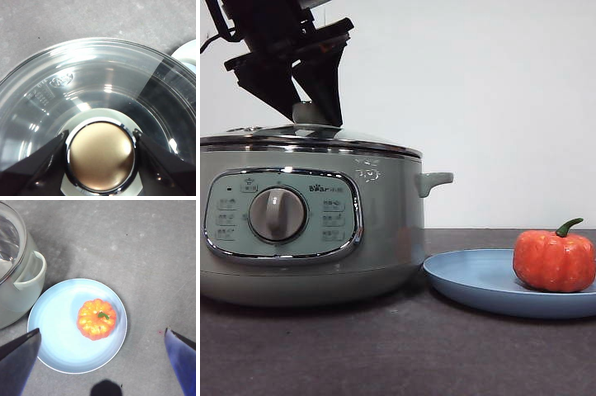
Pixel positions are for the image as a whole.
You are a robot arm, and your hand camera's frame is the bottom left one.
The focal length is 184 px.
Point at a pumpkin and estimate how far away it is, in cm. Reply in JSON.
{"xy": [96, 319], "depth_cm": 34.8}
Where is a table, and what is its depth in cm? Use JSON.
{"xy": [165, 261], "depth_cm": 47.3}
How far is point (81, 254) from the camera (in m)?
0.478
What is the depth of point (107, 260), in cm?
47.2
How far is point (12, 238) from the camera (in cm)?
38.3
